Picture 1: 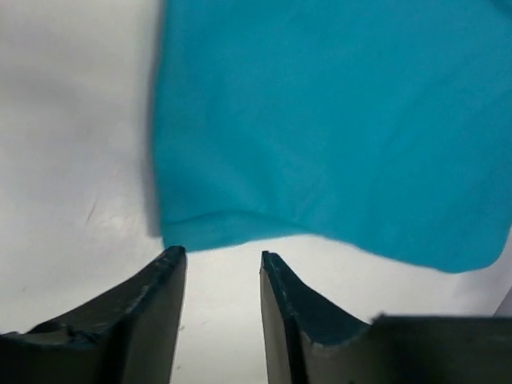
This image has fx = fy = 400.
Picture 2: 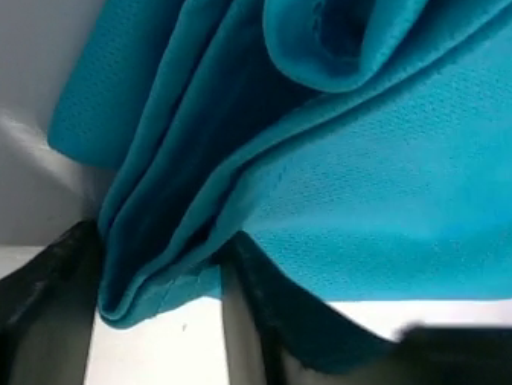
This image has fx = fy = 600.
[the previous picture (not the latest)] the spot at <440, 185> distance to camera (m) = 0.406
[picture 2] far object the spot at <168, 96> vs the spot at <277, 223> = spot at <277, 223>
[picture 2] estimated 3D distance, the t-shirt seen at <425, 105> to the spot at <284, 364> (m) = 0.092
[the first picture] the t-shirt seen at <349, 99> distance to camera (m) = 0.279
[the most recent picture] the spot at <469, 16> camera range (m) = 0.121
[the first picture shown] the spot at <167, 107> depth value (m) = 0.202
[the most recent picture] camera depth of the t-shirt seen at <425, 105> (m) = 0.143
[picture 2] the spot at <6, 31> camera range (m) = 0.105
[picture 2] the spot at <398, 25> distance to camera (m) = 0.111
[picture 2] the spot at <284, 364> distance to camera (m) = 0.068
